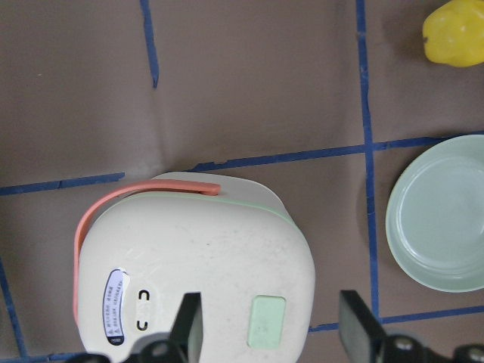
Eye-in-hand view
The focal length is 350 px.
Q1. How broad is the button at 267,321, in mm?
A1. 26 mm

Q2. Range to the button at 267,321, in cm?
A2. 26.7 cm

